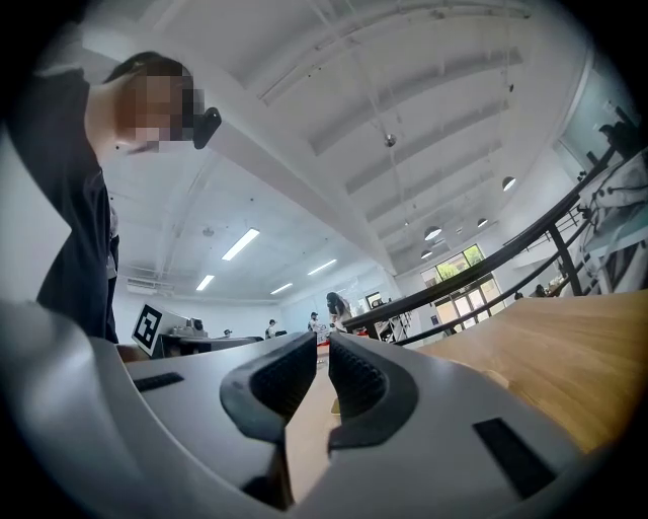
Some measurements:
Input: Does point (284, 271) fall at a range of less than 10 m from the camera? Return JSON.
Output: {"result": true}
Input: how far is it point (285, 264) to point (240, 126)
Use m. No need to be exact. Return JSON.
Output: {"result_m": 5.2}
Input: What's the depth to point (285, 264)? Use m. No need to be exact. Return JSON.
Output: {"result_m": 5.8}
Input: What's the z-distance of point (280, 292) from the camera? Use m. No need to be exact. Return JSON.
Output: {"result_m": 6.8}
Input: Point (240, 126) or point (420, 140), which one's closer? Return JSON.
Output: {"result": "point (240, 126)"}
